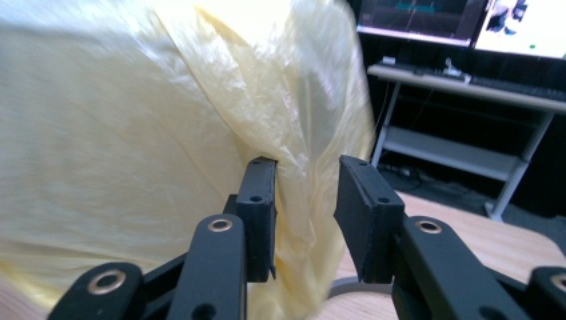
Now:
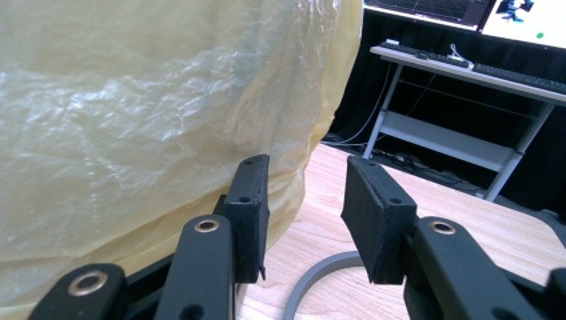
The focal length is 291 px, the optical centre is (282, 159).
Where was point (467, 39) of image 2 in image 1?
[462, 54]
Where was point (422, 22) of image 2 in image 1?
[416, 41]
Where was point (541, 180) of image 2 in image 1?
[550, 187]
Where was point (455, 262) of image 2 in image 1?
on the gripper
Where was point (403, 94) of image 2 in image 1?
[403, 110]
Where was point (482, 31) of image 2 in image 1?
[475, 45]
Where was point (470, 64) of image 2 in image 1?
[467, 78]
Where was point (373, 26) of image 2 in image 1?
[368, 47]
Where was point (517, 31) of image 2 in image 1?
[509, 44]
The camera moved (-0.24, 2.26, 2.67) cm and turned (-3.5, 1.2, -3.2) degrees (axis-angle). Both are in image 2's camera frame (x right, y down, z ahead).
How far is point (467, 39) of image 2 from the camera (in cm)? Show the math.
In image 1: (462, 54)
Lens distortion: small
With the camera's turn undone = (462, 54) rotated by (3.5, -1.2, 3.2) degrees = (464, 45)
Shift in y = 45 - 39 = 6 px, too small to triangulate
Estimated depth ≈ 155.2 cm
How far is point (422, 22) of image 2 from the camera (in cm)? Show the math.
In image 1: (416, 41)
Lens distortion: small
With the camera's turn undone = (416, 41) rotated by (3.5, -1.2, 3.2) degrees = (419, 29)
Shift in y = 29 - 22 = 7 px, too small to triangulate
Estimated depth ≈ 155.2 cm
